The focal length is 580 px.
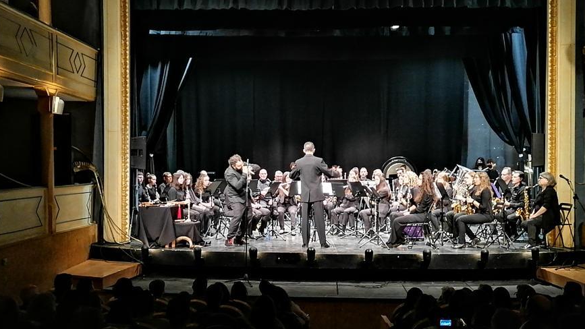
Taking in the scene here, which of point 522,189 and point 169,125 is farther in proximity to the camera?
point 169,125

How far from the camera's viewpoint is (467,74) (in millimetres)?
11459

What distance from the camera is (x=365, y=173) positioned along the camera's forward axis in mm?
12258

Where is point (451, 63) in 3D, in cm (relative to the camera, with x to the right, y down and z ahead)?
(412, -262, 1494)

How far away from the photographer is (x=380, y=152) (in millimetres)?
15148

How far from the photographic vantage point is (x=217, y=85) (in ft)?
50.3

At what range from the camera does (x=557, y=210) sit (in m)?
8.61

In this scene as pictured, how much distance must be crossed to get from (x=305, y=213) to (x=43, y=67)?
441 cm

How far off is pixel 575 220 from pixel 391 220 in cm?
295

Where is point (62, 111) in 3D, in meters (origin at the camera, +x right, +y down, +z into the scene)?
(-3.60, -0.83, 9.25)

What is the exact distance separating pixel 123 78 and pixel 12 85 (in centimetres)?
187

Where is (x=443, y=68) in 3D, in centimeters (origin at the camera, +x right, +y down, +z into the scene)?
(393, -250, 1496)

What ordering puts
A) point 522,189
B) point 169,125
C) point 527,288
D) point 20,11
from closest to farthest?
point 527,288
point 20,11
point 522,189
point 169,125

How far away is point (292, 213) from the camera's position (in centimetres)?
1148

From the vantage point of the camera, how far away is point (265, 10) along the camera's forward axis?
1041cm

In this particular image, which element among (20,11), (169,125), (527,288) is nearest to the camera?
(527,288)

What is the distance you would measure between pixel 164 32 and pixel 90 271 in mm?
5509

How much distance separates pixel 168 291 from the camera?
8075mm

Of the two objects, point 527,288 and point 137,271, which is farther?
point 137,271

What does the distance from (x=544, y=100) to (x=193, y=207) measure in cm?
630

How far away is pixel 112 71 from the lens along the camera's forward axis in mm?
10004

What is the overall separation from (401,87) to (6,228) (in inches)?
406
